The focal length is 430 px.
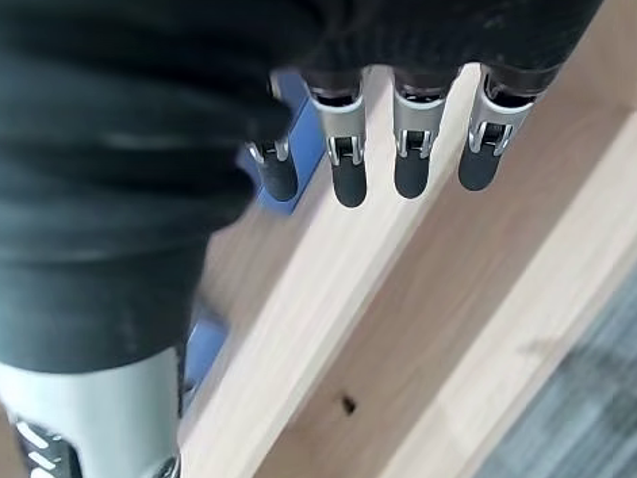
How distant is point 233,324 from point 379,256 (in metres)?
0.18

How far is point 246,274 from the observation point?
43.7 cm

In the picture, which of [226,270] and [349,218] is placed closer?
[349,218]

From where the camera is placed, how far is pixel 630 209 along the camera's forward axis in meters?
0.55

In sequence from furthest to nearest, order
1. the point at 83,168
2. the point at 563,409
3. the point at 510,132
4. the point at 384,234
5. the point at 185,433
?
the point at 563,409
the point at 185,433
the point at 384,234
the point at 510,132
the point at 83,168

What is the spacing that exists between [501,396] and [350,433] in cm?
27.3

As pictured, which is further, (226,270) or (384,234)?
(226,270)

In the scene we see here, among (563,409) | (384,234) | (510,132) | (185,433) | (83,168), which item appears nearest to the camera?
(83,168)

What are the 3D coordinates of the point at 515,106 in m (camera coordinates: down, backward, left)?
(-0.037, -0.125, -0.056)

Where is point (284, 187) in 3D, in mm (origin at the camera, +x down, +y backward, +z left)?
(-18, -154, 12)

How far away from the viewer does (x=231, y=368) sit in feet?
1.31

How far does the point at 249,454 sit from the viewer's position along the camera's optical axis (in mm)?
347

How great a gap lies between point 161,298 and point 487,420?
62.6cm

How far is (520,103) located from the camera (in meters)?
0.12

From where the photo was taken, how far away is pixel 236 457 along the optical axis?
0.36m

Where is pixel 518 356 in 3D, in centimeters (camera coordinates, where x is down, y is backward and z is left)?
(16.6, -57.7, -28.2)

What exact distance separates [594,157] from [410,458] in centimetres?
51.7

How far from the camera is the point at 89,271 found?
0.181 ft

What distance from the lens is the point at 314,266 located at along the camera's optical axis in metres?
0.37

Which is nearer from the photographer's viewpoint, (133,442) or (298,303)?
(133,442)

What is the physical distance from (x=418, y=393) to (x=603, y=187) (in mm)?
398

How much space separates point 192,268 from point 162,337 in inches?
0.46

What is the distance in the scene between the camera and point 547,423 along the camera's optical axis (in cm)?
57.8
